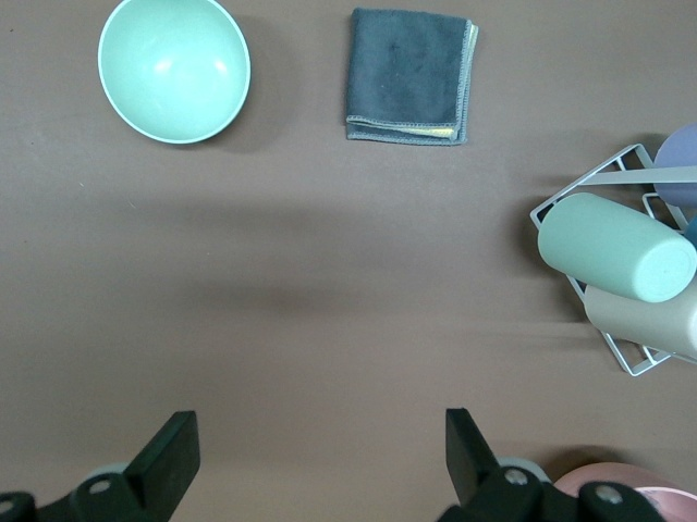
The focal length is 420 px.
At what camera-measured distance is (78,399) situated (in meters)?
0.491

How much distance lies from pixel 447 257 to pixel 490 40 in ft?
0.741

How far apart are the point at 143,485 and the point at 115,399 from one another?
0.451 meters

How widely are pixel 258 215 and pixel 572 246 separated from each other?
0.308 meters

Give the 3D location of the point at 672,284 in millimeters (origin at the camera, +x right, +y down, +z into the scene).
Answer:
(241, 16, 313)

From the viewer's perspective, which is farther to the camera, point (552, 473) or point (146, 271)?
point (552, 473)

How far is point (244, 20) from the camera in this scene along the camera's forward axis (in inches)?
16.55

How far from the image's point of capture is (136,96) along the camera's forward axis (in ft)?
1.304

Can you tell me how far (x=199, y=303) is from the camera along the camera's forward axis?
0.471 meters

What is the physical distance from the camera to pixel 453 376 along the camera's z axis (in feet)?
1.603

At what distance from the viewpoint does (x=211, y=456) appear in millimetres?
505

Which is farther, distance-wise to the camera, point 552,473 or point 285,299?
point 552,473

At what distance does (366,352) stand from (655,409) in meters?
0.352

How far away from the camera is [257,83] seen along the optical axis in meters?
0.431

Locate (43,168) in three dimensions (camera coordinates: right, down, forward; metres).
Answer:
(-0.328, -0.101, 0.444)

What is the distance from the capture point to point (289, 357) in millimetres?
483

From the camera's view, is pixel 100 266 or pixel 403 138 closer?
pixel 403 138

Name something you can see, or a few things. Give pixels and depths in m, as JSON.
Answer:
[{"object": "green bowl", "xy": [175, 71], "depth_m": 0.416}]
